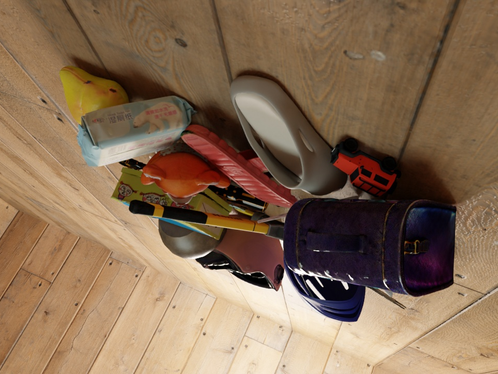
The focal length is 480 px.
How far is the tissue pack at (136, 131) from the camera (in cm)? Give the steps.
Opposite edges: (78, 143), (195, 112)
Real span across the line of sight ≈ 19.6 cm
Span in the image = √((195 − 78)² + (143 − 112)²) = 121 px
Distance from the camera = focal length × real span ÷ span in the image = 480 × 19.6 ÷ 121 = 77.8 cm
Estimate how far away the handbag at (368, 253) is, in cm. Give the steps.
Opposite edges: (283, 243), (455, 249)
Real span across the line of sight ≈ 24.9 cm
Span in the image = √((455 − 283)² + (249 − 243)²) = 172 px
Distance from the camera = focal length × real span ÷ span in the image = 480 × 24.9 ÷ 172 = 69.5 cm
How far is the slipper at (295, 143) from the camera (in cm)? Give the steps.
Opposite edges: (235, 79), (327, 194)
Real span across the line of sight ≈ 21.5 cm
Span in the image = √((327 − 235)² + (194 − 79)²) = 147 px
Distance from the camera = focal length × real span ÷ span in the image = 480 × 21.5 ÷ 147 = 70.2 cm
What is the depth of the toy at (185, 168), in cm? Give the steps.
Opposite edges: (172, 145), (226, 187)
Real span across the line of sight ≈ 12.1 cm
Span in the image = √((226 − 172)² + (187 − 145)²) = 68 px
Distance from the camera = focal length × real span ÷ span in the image = 480 × 12.1 ÷ 68 = 85.4 cm
